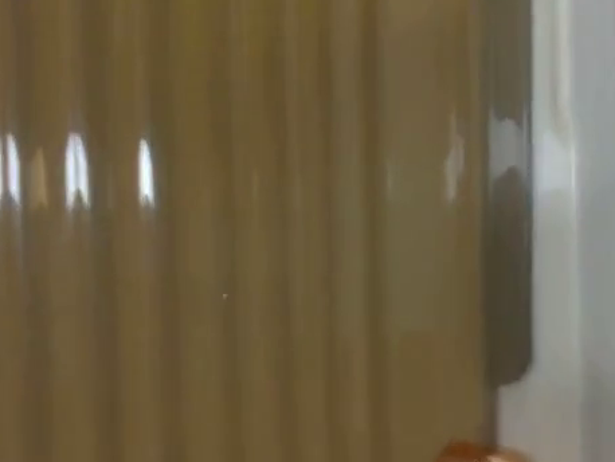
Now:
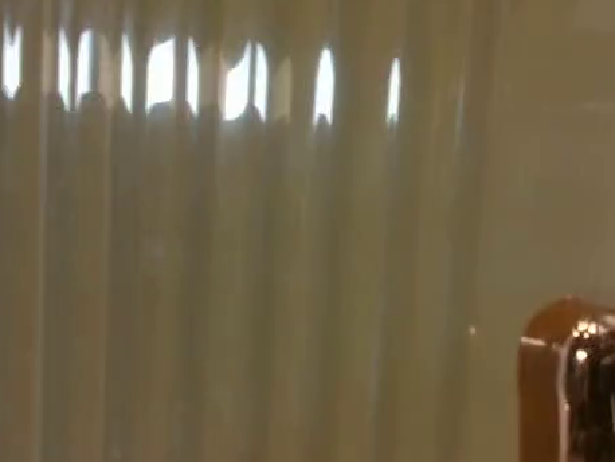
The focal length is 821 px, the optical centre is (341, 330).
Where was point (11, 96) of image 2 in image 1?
out of view
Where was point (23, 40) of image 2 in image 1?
out of view
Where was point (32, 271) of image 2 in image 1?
out of view
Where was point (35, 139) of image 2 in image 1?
out of view
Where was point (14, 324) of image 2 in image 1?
out of view
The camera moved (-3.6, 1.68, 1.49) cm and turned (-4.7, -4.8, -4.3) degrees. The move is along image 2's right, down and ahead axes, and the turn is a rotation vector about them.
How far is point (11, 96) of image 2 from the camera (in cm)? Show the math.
In image 1: out of view, so can't triangulate
Depth by eye ≈ 37.0 cm
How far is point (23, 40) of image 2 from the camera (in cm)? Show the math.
In image 1: out of view, so can't triangulate
Depth by eye ≈ 36.8 cm
